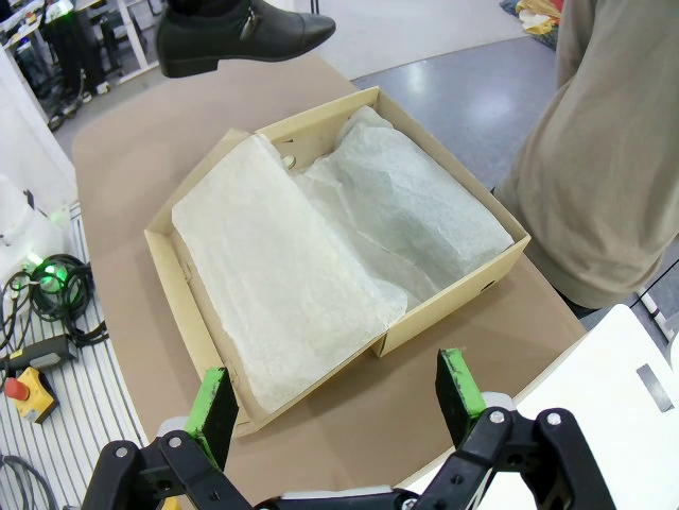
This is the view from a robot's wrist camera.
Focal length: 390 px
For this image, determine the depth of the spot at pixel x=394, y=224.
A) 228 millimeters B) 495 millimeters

B)

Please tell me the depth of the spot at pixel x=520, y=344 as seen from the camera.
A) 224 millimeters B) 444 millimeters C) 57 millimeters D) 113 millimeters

B)

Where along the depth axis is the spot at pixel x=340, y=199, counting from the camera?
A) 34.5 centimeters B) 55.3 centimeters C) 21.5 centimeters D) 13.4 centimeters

B)

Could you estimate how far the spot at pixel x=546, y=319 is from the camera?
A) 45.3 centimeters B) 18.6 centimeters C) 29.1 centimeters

A)

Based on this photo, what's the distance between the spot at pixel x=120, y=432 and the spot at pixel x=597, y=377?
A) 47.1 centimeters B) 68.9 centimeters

B)

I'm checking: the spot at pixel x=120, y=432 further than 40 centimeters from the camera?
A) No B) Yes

B)

